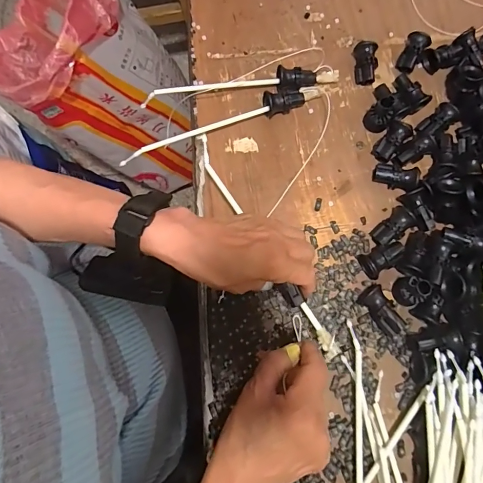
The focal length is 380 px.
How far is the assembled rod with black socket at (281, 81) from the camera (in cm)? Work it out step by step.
Endpoints: (149, 93), (338, 71)
Real size ≈ 22.9 cm
Size in pixels = sqrt((338 - 149)^2 + (93 - 71)^2) = 190 px
Distance from the camera = focal length * real size / size in pixels = 380 * 22.9 / 190 = 45.8 cm
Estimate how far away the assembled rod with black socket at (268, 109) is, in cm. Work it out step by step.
Endpoints: (120, 162), (321, 95)
Real size ≈ 24.9 cm
Size in pixels = sqrt((321 - 120)^2 + (162 - 95)^2) = 212 px
Distance from the camera = focal length * real size / size in pixels = 380 * 24.9 / 212 = 44.6 cm
